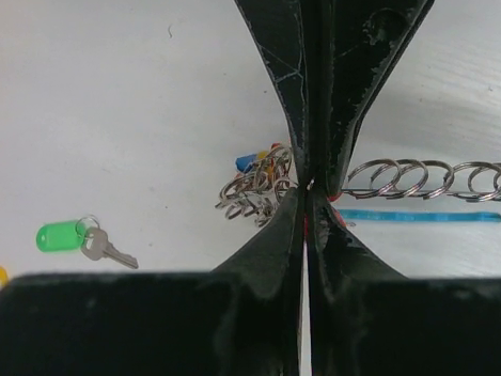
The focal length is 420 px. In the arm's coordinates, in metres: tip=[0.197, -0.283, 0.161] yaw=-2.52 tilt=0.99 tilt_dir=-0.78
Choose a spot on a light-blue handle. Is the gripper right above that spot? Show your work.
Light-blue handle: at (359, 215)
Where the gripper would land: (358, 185)
Gap right in the image ≈ 0.000 m
Gap up in the image ≈ -0.020 m
Image right, in the arm's axes = (cos(yaw), sin(yaw)) = (cos(-2.52), sin(-2.52)) = (-0.813, -0.582)
Image up, in the arm's axes = (-sin(yaw), cos(yaw)) = (0.582, -0.813)
Move = gap right * image right + gap up * image up = 0.000 * (-0.813, -0.582) + (-0.020) * (0.582, -0.813) = (-0.012, 0.016) m
Target = tip + move = (0.197, -0.283) + (-0.012, 0.016) = (0.185, -0.267) m
Distance to move = sqrt((-0.012)^2 + 0.016^2) = 0.02000 m
Lined up (within 0.02 m)? 0.02000 >= 0.02, so no
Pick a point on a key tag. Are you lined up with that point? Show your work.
Key tag: at (64, 236)
Where the gripper would land: (358, 185)
Gap right in the image ≈ -0.236 m
Gap up in the image ≈ -0.041 m
Image right, in the arm's axes = (cos(yaw), sin(yaw)) = (cos(-2.52), sin(-2.52)) = (-0.813, -0.582)
Image up, in the arm's axes = (-sin(yaw), cos(yaw)) = (0.582, -0.813)
Move = gap right * image right + gap up * image up = -0.236 * (-0.813, -0.582) + (-0.041) * (0.582, -0.813) = (0.168, 0.171) m
Target = tip + move = (0.197, -0.283) + (0.168, 0.171) = (0.365, -0.112) m
Distance to move = sqrt(0.168^2 + 0.171^2) = 0.240 m
Lined up (within 0.02 m)? 0.240 >= 0.02, so no
